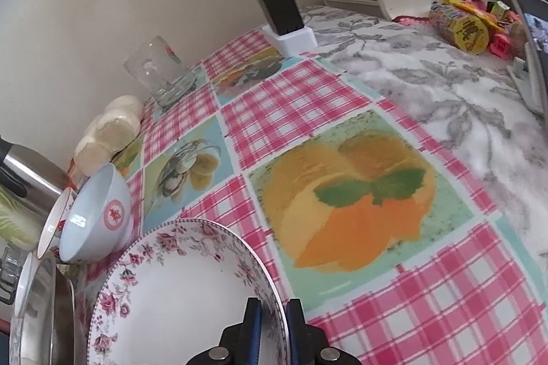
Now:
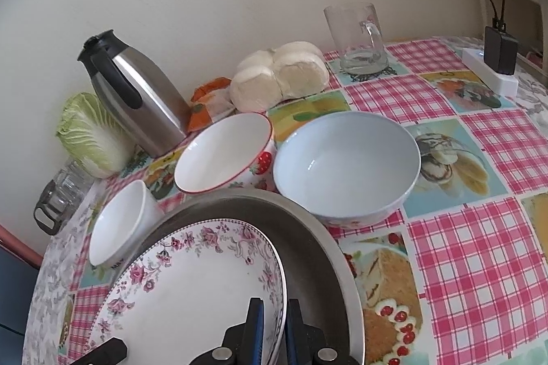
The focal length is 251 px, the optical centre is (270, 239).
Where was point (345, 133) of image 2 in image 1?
[102, 185]
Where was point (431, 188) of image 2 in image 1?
[164, 203]
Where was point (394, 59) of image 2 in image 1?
[204, 72]
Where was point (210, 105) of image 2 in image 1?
[73, 175]
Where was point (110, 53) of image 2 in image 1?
[0, 156]
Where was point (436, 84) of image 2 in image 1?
[218, 84]
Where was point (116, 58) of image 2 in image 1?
[6, 158]
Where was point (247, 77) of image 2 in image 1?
[79, 150]
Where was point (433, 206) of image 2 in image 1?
[159, 220]
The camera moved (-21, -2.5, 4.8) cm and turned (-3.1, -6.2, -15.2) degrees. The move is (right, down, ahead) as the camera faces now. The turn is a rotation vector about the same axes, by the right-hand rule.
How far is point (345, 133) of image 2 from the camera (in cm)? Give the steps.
Match in image 1: (102, 185)
Lens distortion: too large to triangulate
Estimated depth ≈ 20.4 cm
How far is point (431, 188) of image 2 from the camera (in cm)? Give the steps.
Match in image 1: (164, 203)
Lens distortion: too large to triangulate
Estimated depth ≈ 18.8 cm
